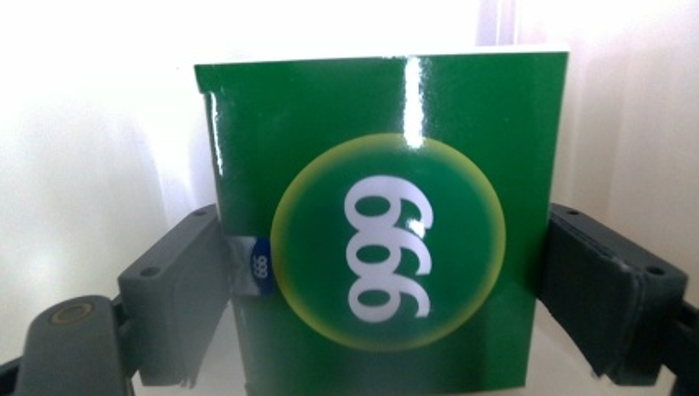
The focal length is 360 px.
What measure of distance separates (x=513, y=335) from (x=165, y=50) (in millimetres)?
159

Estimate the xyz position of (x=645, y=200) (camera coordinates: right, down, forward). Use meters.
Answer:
(0.135, 0.001, 0.162)

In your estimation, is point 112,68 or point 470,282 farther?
point 112,68

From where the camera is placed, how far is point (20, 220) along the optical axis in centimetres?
16.8

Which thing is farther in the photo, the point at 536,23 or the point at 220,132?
the point at 536,23

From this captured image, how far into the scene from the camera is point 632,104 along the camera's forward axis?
5.88 inches

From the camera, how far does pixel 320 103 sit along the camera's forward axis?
7.2cm

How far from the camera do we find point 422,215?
77 mm

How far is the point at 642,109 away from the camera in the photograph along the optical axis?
0.150 meters

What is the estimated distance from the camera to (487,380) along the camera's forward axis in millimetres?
89

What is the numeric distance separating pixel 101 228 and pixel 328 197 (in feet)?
0.478

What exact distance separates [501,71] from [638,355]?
0.194ft

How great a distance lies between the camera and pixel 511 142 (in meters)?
0.075

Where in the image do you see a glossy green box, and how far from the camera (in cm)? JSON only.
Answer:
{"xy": [379, 108], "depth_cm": 7.2}

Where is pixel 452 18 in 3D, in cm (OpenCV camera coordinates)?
(4.1, -7.1, 14.2)

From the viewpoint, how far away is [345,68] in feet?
0.230

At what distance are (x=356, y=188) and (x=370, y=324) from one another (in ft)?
0.107
